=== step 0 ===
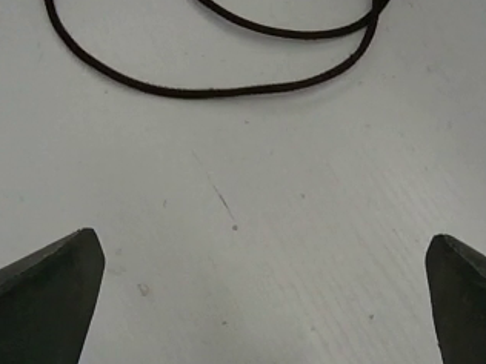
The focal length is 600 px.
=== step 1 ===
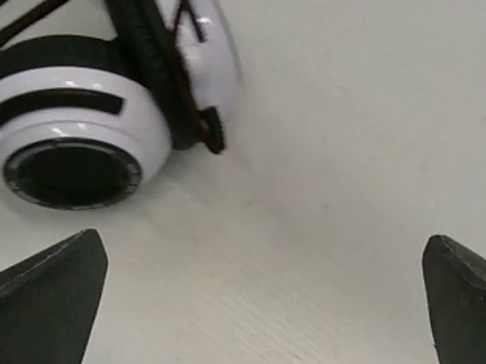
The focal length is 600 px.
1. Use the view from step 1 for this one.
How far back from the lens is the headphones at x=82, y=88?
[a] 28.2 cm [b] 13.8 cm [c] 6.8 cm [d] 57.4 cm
[a]
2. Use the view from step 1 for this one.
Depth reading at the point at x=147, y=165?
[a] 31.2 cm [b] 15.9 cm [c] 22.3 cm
[a]
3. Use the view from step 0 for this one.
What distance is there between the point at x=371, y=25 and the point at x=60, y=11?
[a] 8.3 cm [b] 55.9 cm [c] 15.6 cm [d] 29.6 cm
[c]
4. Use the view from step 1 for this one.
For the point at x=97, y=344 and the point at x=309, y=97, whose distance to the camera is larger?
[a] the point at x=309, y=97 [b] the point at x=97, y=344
[a]
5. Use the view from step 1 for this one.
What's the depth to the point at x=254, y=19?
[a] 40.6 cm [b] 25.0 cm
[a]
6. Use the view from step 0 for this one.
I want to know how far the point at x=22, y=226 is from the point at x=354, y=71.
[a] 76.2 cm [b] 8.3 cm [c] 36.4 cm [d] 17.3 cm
[d]
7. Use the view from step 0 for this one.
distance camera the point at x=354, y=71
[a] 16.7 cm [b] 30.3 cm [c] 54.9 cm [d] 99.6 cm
[b]
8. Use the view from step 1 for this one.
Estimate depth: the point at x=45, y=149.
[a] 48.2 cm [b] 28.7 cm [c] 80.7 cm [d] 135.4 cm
[b]
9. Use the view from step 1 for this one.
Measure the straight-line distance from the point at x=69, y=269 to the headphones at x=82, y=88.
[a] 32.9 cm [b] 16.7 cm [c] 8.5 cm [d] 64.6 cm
[b]
